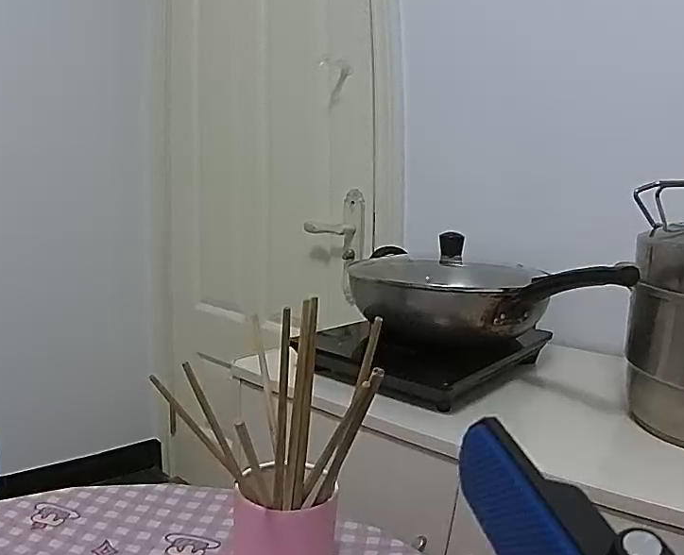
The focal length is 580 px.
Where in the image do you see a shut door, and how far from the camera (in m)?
(277, 172), 1.486 m

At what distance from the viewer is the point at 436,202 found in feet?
3.857

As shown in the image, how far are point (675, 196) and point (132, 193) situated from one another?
158.9 cm

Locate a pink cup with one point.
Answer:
(286, 554)

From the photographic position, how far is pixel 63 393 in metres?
1.725

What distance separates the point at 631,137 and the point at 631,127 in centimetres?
1.6

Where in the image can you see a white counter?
(655, 455)

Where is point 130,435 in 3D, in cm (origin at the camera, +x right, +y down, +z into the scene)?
(-73.4, 57.3, 193.3)

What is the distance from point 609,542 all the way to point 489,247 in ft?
3.473

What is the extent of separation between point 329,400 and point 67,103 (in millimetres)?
1391

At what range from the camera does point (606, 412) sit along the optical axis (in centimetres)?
70.0

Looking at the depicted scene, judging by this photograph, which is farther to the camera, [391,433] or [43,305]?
[43,305]

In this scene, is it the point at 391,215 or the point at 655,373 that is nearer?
the point at 655,373

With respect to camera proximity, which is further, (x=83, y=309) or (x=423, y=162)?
(x=83, y=309)

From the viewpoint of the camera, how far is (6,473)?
1.590m

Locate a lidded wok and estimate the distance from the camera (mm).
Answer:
[456, 294], 747 mm

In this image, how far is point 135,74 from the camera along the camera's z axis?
177.2 cm

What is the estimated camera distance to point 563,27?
0.941 meters

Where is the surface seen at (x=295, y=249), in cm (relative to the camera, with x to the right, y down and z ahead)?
(-11.7, -7.0, 146.4)

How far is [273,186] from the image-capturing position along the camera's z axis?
58.94 inches

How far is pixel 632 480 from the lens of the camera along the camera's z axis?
0.516 m
